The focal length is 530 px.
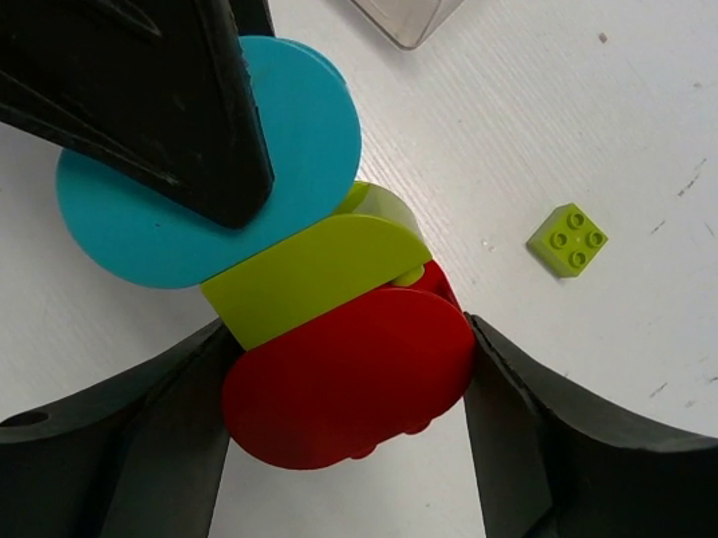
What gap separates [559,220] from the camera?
0.303 m

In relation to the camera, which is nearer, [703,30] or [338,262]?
[338,262]

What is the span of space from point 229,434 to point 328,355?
0.110 ft

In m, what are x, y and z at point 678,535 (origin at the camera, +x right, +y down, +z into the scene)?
(0.031, 0.026, 0.049)

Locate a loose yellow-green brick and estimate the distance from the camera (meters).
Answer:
(568, 237), 0.300 meters

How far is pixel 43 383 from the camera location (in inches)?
11.06

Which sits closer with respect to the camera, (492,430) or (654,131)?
(492,430)

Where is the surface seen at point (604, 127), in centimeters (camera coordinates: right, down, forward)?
(15.8, -9.1, 33.0)

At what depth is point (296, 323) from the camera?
0.386 feet

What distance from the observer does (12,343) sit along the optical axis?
28.0cm

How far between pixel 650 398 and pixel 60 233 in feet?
1.191

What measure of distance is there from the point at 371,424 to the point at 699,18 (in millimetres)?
374

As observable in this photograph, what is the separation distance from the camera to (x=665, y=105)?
336 millimetres

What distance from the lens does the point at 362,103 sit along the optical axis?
31.0 cm

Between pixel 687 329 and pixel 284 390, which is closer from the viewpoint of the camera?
pixel 284 390

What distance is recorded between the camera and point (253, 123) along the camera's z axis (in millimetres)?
94

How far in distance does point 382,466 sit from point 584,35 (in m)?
0.297

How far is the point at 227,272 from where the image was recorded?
112mm
